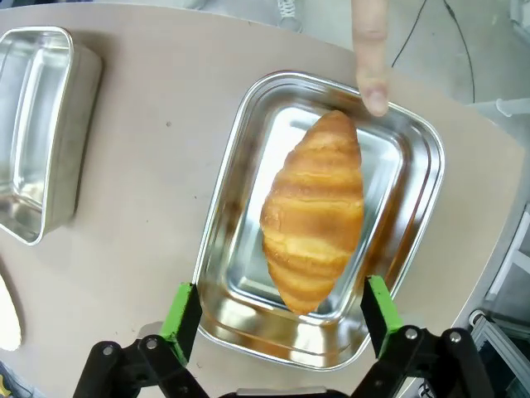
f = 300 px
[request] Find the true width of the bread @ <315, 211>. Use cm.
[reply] Best guess: 6.6 cm.
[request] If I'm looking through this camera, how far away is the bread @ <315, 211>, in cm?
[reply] Looks like 17.8 cm.
